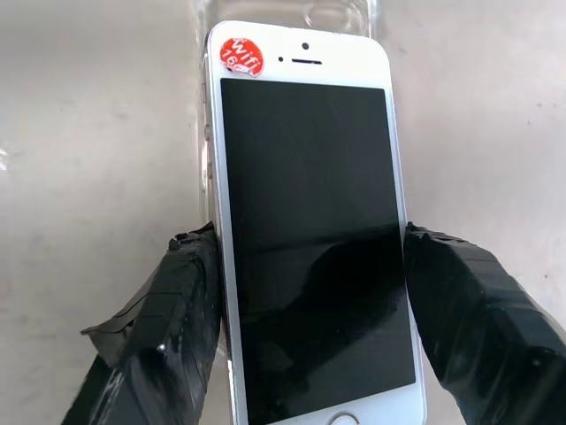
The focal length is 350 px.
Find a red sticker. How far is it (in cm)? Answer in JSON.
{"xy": [240, 55], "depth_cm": 9.2}
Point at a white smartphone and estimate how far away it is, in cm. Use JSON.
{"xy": [325, 347], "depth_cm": 9.0}
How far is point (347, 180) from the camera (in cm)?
9.8
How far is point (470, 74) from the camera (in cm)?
13.0
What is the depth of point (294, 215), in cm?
9.1
